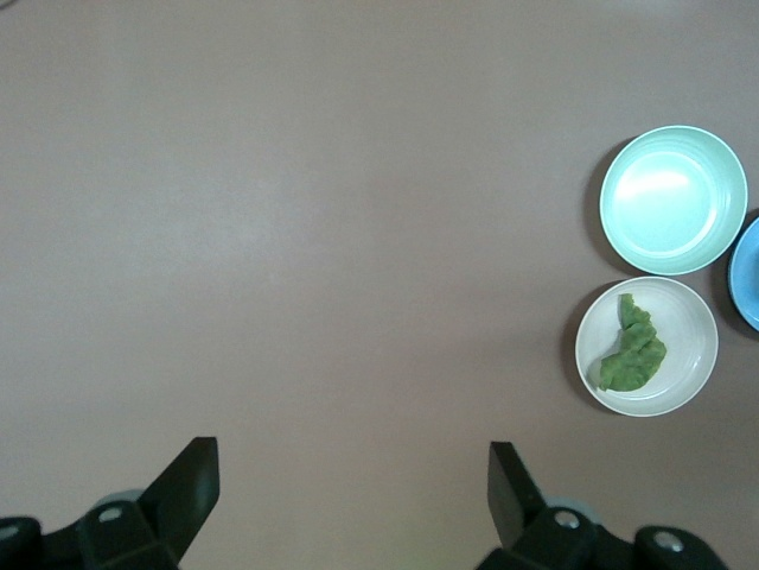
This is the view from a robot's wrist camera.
How far from the camera would you say the dark green lettuce is, in cm?
63.4
the beige-pink plate located at (688, 343) how wide
Measure in cm.
19.9
Judging from the image, how far is the dark green lettuce located at (632, 348) from the empty mint-green plate located at (671, 200), in cm?
21.3
